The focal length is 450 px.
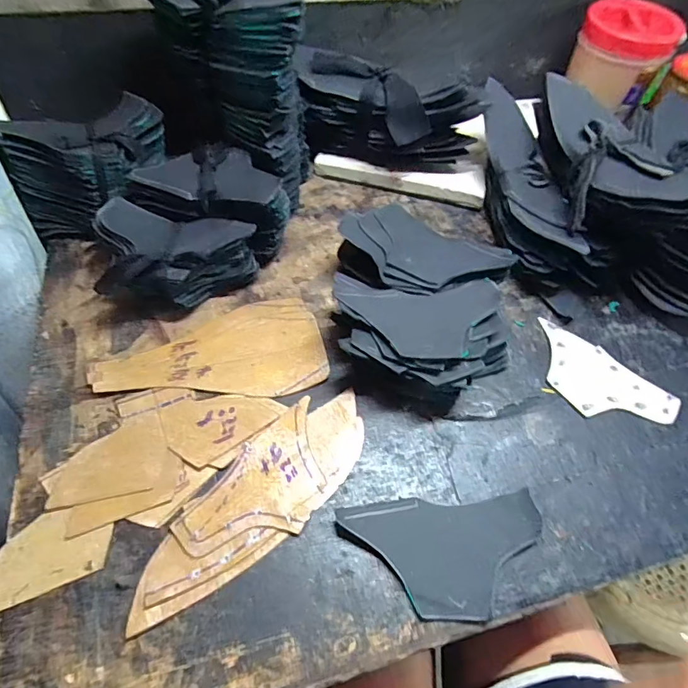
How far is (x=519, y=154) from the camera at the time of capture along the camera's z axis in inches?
20.85

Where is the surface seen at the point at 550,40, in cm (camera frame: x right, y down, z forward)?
(31.4, -46.0, 68.7)

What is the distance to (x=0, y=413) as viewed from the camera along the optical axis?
1.634 feet

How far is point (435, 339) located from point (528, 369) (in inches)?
4.83

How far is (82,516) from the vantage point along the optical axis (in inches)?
13.48

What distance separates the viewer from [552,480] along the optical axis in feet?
1.251

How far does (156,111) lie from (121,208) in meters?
0.134

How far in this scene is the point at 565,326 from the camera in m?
0.477

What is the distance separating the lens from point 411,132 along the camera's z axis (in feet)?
1.711

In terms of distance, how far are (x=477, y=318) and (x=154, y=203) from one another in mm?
345

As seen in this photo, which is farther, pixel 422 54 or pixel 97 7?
pixel 422 54

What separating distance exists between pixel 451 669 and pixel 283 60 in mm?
601

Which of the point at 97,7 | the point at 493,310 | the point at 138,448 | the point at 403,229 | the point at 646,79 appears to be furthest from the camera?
the point at 646,79

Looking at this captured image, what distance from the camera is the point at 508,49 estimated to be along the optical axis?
67.7 cm

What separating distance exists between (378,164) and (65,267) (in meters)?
0.392

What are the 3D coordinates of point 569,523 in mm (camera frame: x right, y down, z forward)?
(179, 142, 359)

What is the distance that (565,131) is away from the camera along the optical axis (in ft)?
1.592

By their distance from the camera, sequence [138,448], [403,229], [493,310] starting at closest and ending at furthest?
[138,448]
[493,310]
[403,229]

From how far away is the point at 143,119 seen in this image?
1.642ft

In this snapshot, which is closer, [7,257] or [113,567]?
[113,567]

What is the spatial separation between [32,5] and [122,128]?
6.79 inches

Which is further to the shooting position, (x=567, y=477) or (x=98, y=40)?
(x=98, y=40)

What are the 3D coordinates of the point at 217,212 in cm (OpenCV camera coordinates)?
(-12.8, -13.4, 45.8)
